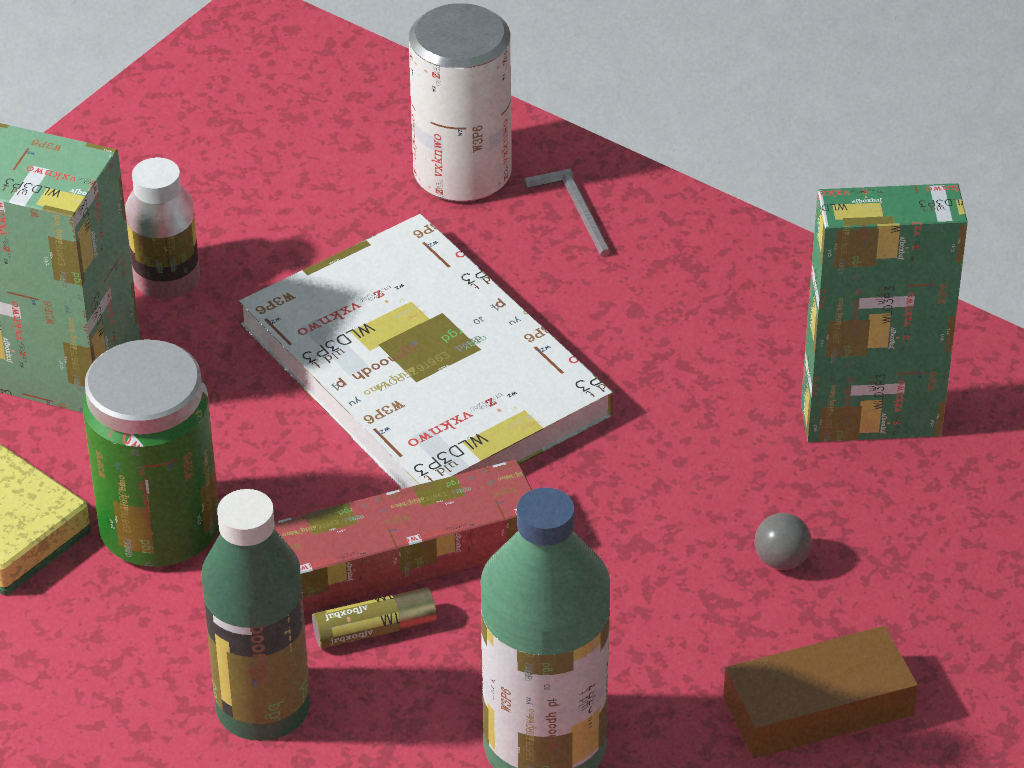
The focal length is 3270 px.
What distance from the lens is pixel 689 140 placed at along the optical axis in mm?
3439

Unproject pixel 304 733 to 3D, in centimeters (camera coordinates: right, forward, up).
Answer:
(-11.8, 186.0, -19.9)

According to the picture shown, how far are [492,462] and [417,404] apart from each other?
0.063 metres

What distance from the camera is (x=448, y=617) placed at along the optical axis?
1.922 m

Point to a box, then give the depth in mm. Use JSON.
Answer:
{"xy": [404, 534], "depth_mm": 1922}

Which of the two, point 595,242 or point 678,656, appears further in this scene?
point 595,242

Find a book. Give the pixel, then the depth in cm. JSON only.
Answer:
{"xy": [424, 357], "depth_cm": 205.0}

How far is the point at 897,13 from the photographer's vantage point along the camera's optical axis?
3591mm

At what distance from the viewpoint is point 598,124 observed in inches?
136.16

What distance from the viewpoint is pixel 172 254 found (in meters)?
2.096

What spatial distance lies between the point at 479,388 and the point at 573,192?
21.1cm

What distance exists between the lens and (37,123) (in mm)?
3465

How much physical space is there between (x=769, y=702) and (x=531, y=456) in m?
0.258

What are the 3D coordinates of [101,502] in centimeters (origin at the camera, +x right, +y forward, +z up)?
(-24.2, 192.8, -7.0)

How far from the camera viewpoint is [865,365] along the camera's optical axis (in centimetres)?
197.9

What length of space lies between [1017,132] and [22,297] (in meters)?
1.688

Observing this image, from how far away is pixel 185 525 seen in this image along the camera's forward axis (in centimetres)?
192.8

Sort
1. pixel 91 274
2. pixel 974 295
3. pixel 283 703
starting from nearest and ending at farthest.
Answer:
pixel 283 703, pixel 91 274, pixel 974 295

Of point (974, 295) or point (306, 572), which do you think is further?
point (974, 295)
